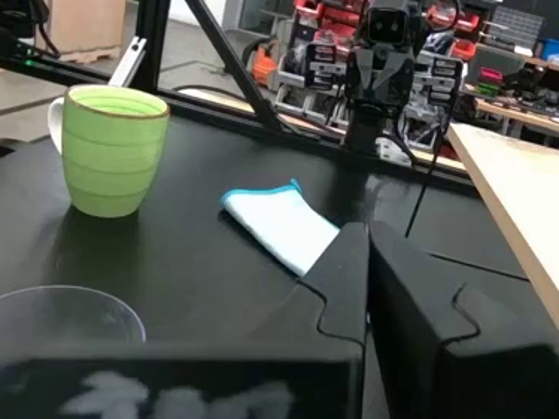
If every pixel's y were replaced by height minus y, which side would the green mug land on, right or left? left
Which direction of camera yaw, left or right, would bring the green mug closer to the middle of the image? left
